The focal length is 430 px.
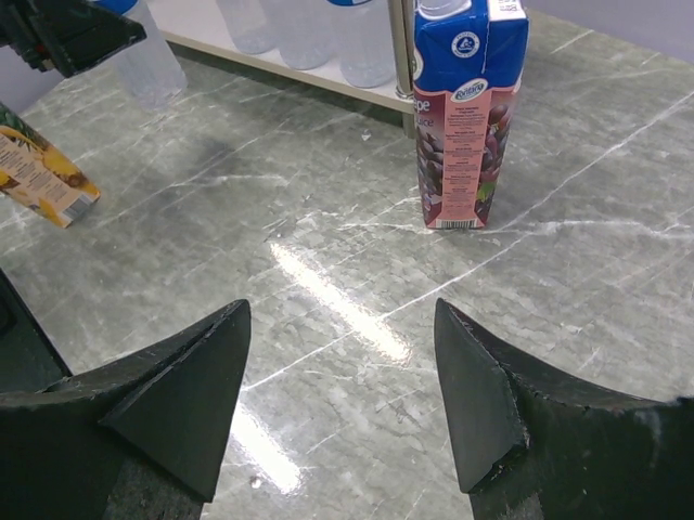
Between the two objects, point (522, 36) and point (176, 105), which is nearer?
point (522, 36)

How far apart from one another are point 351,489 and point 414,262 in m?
0.213

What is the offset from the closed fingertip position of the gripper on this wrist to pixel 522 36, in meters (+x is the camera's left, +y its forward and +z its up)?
(-0.102, 0.096, 0.147)

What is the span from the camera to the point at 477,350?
96 mm

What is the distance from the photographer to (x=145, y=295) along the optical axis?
473mm

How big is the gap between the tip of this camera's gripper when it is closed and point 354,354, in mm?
262

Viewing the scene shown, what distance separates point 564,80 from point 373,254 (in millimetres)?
311

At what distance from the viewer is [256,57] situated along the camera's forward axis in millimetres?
520

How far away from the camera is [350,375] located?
394mm

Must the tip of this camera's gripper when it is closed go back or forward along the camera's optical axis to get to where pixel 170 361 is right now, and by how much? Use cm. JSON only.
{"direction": "back", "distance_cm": 5.9}

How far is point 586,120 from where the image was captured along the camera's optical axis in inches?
18.43

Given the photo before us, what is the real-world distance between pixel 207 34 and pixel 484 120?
431 millimetres

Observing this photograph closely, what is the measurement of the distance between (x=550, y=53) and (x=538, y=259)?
28.4 centimetres

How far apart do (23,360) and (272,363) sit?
0.289 meters

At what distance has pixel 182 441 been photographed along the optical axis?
93 mm

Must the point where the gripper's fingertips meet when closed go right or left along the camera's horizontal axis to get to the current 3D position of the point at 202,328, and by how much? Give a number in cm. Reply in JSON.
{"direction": "left", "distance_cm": 3.5}

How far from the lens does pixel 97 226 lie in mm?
532

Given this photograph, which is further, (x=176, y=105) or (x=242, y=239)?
(x=176, y=105)

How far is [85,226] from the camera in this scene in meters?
0.536

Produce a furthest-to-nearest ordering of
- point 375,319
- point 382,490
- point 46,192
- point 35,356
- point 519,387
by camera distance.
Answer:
point 46,192
point 35,356
point 375,319
point 382,490
point 519,387

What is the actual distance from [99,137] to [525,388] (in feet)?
2.270

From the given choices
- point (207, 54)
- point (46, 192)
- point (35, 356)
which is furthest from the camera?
point (207, 54)

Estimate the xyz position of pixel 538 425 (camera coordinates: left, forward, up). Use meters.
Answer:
(-0.026, 0.061, -0.024)

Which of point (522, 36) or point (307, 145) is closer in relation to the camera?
point (522, 36)

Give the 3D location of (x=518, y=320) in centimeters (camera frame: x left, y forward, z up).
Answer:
(-14.9, 38.8, -5.7)

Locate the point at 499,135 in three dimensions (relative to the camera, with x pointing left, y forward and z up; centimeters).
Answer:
(-10.8, 31.8, 9.1)

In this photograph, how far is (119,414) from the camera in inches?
2.73
